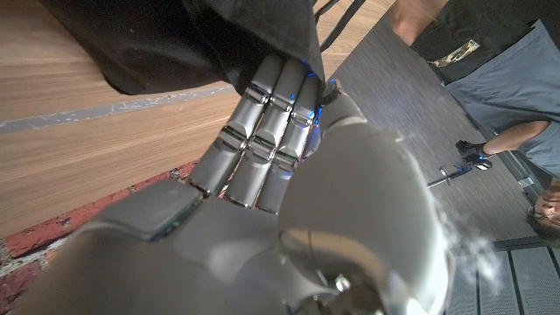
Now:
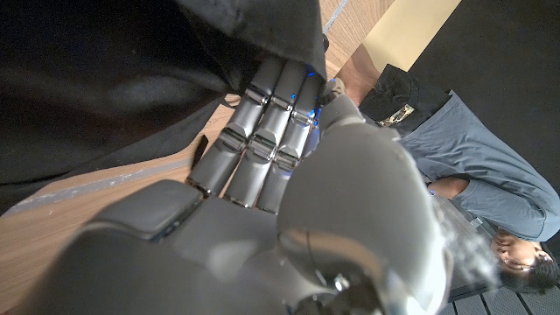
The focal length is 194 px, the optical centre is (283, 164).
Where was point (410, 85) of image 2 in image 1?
[482, 15]
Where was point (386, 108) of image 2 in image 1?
[445, 45]
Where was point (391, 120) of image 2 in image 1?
[449, 59]
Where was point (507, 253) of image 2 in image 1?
[553, 208]
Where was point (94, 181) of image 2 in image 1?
[206, 89]
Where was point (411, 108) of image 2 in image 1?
[476, 45]
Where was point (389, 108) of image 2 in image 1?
[449, 45]
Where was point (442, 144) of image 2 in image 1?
[504, 88]
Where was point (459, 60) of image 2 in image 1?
out of view
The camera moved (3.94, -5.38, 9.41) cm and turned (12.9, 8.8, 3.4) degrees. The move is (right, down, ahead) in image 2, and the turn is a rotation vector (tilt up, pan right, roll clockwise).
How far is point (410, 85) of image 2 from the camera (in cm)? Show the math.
Match in image 1: (482, 15)
Lens distortion: small, but non-square pixels can throw off triangulation
Estimated depth ~ 86.7 cm
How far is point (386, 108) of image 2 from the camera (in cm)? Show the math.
Match in image 1: (445, 45)
Lens distortion: small, but non-square pixels can throw off triangulation
Estimated depth ~ 89.9 cm
